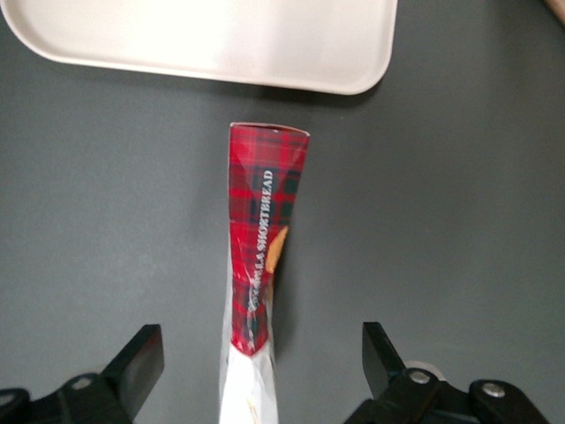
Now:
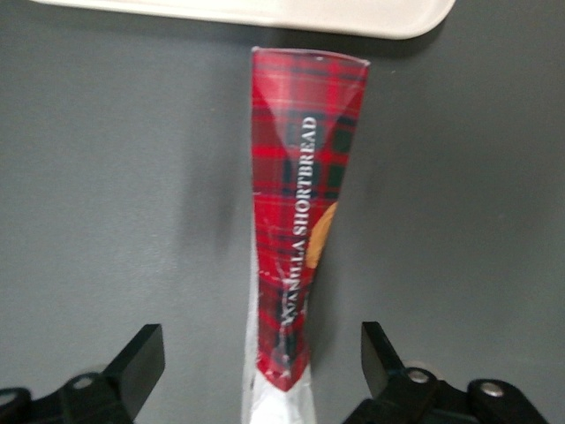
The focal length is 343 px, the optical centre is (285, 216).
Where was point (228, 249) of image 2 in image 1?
[209, 256]
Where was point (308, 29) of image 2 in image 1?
[274, 85]
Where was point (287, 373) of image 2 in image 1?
[251, 344]
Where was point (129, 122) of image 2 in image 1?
[130, 154]
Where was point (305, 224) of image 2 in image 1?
[265, 243]
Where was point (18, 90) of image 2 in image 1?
[39, 128]
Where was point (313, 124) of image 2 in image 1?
[271, 176]
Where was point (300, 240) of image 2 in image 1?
[262, 254]
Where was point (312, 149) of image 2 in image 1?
[269, 193]
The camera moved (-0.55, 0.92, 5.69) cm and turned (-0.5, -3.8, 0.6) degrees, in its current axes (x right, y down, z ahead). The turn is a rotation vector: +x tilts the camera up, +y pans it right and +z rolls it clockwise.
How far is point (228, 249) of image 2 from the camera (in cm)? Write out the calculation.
Match in image 1: (209, 256)
Lens distortion: small
Without the rotation = (209, 256) rotated by (0.5, 3.8, -0.6) degrees = (233, 253)
Shift in x = 233 - 228 = 5 px, too small to triangulate
Depth by eye ≈ 22.8 cm
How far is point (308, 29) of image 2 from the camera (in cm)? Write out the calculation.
Match in image 1: (274, 85)
Lens distortion: small
Without the rotation = (274, 85) rotated by (0.5, 3.8, -0.6) degrees = (295, 82)
Shift in y = 82 - 29 = 53 px
Pixels from centre = 82 - 216 = -134 px
Depth = (focal length · move down - pixels from centre · move ahead) / shift = (343 · 0.92 - (-134) · 5.69) / 53 = (315.56 - (-762.46)) / 53 = 1078.02 / 53 = 20.3 cm
